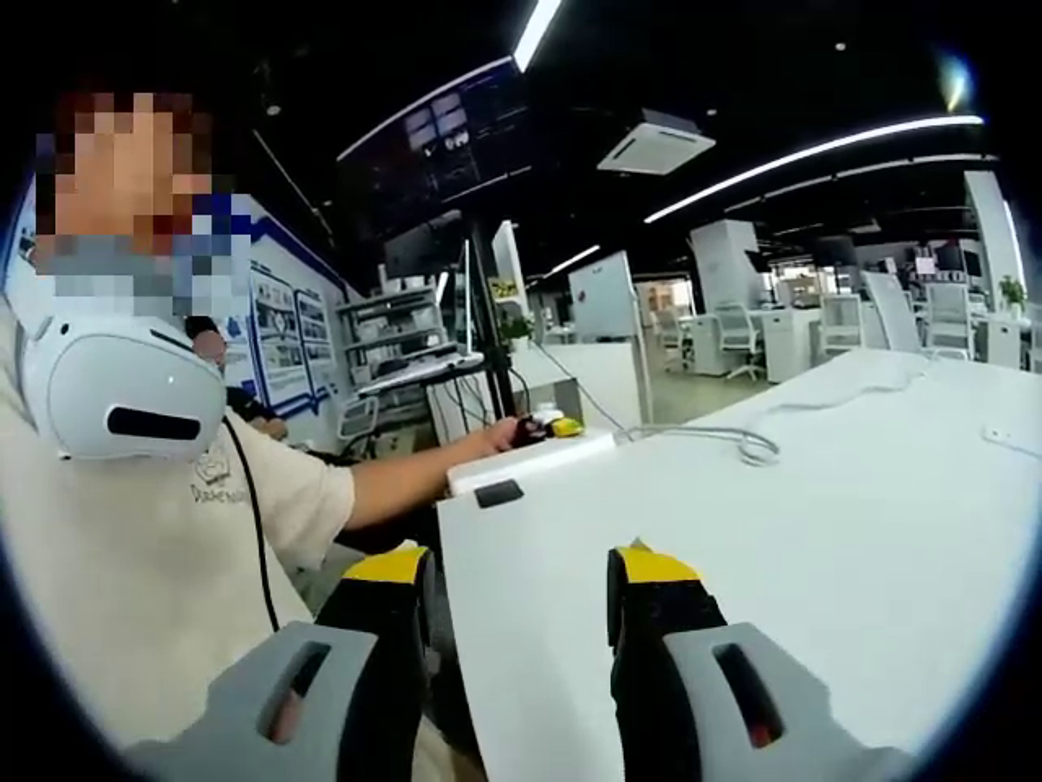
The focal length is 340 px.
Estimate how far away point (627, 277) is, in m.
2.129
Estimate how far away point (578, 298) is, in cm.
293.2
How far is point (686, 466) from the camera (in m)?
0.338
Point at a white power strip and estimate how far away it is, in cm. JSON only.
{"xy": [512, 465], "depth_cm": 42.1}
